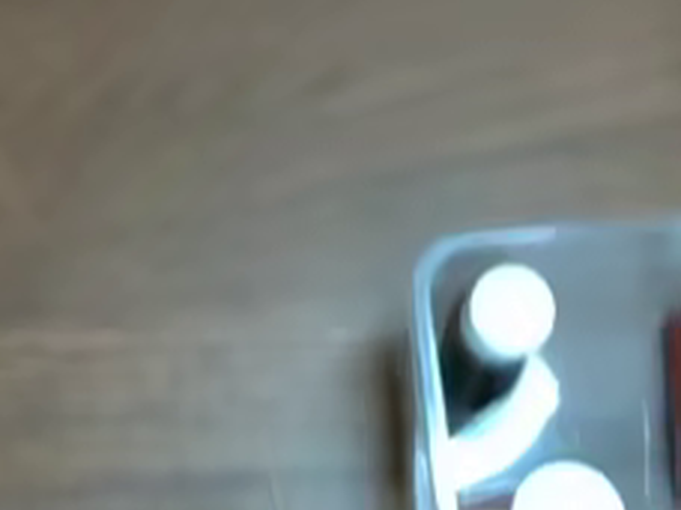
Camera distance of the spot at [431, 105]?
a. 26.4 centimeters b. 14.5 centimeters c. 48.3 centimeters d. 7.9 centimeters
c.
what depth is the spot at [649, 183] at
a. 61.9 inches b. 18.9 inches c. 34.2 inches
b.
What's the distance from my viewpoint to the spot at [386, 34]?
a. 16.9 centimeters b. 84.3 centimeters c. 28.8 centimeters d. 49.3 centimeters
d.
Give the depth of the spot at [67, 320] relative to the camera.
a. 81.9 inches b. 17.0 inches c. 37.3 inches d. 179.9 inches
b.
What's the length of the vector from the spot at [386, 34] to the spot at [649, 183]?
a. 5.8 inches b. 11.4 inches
a.
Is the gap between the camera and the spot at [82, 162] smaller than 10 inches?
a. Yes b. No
b.
